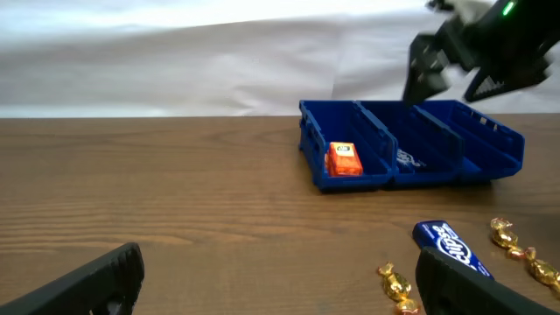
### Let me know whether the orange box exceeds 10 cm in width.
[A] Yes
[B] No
B

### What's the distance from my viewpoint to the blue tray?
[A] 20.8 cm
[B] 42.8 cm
B

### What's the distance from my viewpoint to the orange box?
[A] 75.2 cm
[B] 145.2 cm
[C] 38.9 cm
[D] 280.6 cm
C

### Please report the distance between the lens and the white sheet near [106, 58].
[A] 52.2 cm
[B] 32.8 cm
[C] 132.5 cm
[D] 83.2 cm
A

